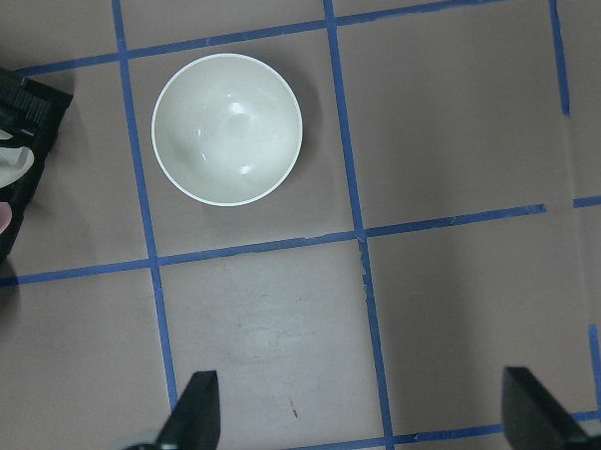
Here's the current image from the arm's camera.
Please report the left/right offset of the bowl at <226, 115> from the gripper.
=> 4.8 in to the left
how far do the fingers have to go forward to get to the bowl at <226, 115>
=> 14.6 in
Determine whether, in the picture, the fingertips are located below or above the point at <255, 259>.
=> below
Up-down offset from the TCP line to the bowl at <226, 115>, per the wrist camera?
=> 4.9 in up
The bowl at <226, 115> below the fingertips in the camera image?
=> no
